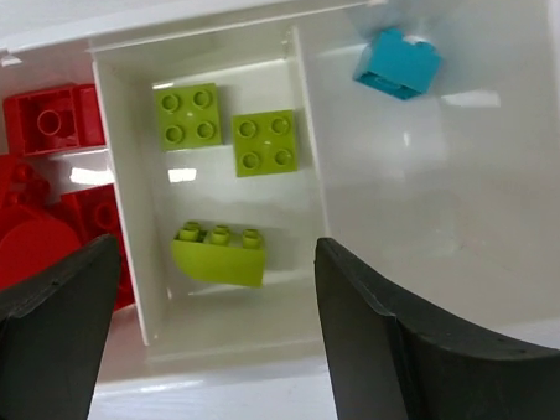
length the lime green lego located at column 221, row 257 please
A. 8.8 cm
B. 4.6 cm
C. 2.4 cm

B

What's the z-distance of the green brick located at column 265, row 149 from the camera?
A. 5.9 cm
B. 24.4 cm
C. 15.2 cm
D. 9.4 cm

B

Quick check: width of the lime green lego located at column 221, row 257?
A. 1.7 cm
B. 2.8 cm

B

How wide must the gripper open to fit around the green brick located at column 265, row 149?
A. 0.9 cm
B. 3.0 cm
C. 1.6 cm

B

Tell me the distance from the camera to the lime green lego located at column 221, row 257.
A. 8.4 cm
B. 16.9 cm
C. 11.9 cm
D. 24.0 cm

D

